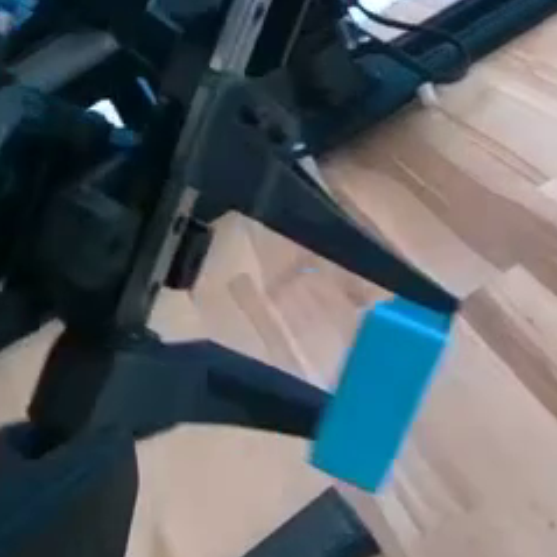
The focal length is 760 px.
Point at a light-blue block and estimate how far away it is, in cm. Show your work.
Location: (399, 346)
Opposite edges: (344, 377), (417, 408)
Size in the image = √((417 - 344)² + (408 - 377)²) = 79 px
Physical size ≈ 1.6 cm
Distance = focal length × physical size / size in the image = 760 × 1.6 / 79 = 15.4 cm
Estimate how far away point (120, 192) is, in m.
0.20
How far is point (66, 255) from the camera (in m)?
0.19
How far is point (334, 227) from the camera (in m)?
0.19
